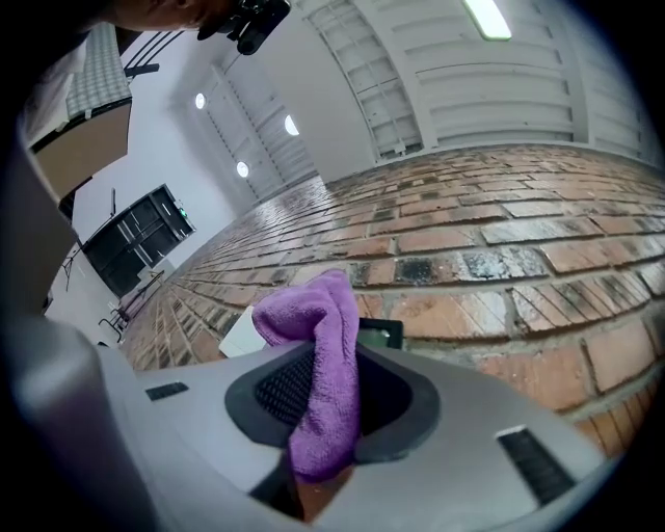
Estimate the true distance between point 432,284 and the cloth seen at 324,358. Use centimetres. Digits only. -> 13.1
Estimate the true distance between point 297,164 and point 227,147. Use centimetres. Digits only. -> 276.8
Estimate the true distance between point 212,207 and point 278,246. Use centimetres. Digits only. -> 506.1
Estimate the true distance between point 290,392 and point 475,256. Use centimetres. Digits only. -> 21.7
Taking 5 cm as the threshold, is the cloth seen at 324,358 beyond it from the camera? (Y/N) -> Y
